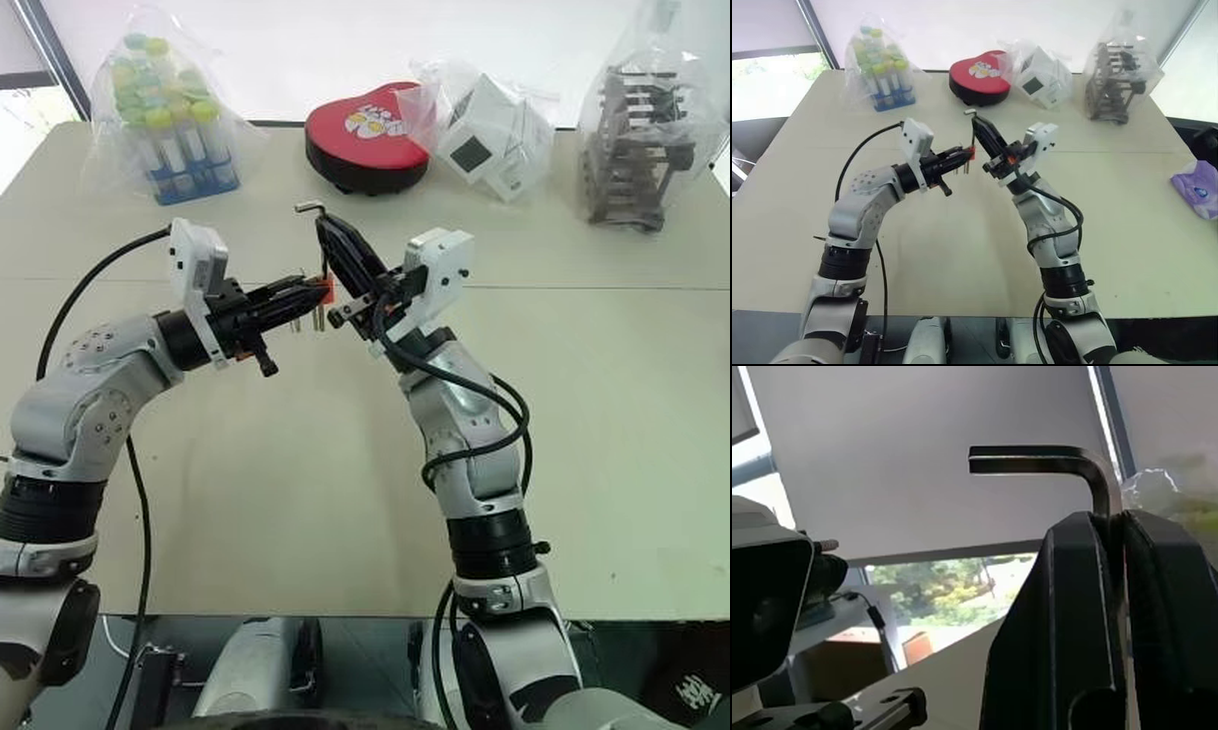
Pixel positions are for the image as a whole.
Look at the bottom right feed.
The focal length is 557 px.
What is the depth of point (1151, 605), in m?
0.071
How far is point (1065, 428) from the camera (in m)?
0.950
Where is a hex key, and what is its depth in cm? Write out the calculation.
Location: (1030, 462)
Opposite edges: (982, 446), (1120, 490)
Apparent size = sqrt((1120 - 982)^2 + (490 - 446)^2) = 145 px
Real size ≈ 3.0 cm
Distance from the camera = focal length * real size / apparent size = 557 * 3.0 / 145 = 11.5 cm
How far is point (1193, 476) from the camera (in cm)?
60.1
